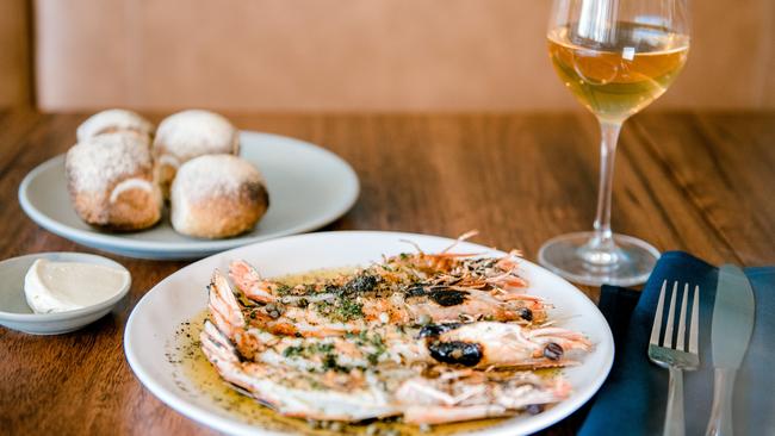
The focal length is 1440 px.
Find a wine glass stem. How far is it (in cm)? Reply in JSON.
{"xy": [602, 217], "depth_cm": 87.3}
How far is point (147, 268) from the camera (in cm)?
82.5
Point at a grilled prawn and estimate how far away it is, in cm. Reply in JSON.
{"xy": [390, 340], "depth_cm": 68.9}
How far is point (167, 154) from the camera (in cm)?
89.1
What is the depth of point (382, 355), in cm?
67.8
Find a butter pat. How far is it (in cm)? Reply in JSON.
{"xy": [70, 285], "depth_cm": 75.3}
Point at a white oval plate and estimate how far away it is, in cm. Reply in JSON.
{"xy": [289, 212], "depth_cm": 91.2}
